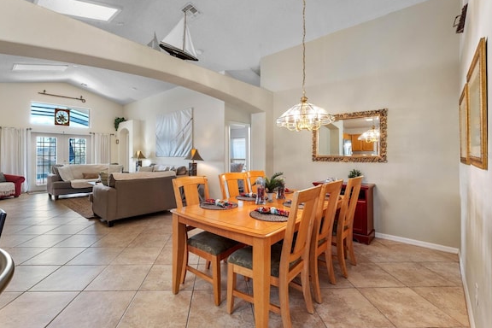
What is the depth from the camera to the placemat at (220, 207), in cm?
224.2
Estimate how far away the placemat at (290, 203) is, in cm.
232.8
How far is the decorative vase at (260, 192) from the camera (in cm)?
241.4
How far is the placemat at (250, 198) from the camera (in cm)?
262.4
